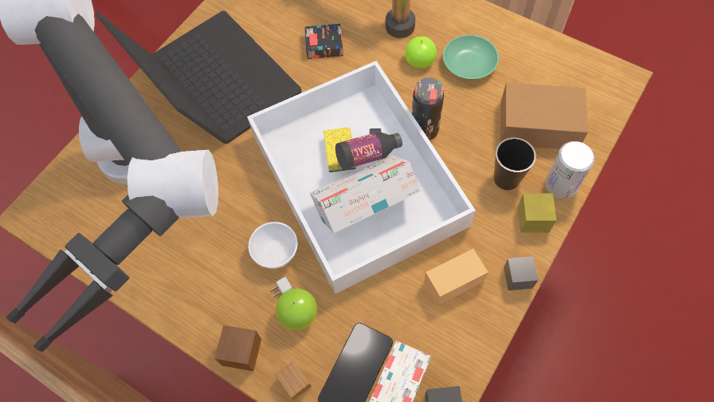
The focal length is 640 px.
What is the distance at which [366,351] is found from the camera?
115.9 cm

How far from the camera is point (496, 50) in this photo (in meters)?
1.426

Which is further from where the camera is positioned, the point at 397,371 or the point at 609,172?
the point at 609,172

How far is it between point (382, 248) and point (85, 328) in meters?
1.365

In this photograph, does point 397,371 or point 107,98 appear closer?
point 107,98

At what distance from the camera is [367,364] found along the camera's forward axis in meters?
1.148

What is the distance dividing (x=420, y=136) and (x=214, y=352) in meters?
0.575

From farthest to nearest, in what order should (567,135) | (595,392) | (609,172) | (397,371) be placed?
1. (609,172)
2. (595,392)
3. (567,135)
4. (397,371)

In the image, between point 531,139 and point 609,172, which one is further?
point 609,172

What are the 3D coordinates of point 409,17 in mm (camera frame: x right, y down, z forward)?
(122, -422, 1467)

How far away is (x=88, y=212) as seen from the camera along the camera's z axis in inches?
51.66

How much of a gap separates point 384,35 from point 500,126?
0.356 m

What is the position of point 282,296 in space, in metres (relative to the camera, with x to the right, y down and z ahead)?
(-0.135, 0.173, 1.159)

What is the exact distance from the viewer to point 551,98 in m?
1.313

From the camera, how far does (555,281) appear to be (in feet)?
7.129

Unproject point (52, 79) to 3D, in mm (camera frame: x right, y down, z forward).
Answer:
(-1252, -499, 2626)

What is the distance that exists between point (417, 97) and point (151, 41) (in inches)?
71.78

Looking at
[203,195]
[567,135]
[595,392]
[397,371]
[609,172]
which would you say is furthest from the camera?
[609,172]

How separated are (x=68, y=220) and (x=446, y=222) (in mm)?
764

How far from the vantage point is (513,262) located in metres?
1.183

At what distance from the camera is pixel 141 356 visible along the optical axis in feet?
6.914

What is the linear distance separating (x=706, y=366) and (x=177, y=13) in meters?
2.421

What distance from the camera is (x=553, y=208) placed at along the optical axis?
121.8 cm
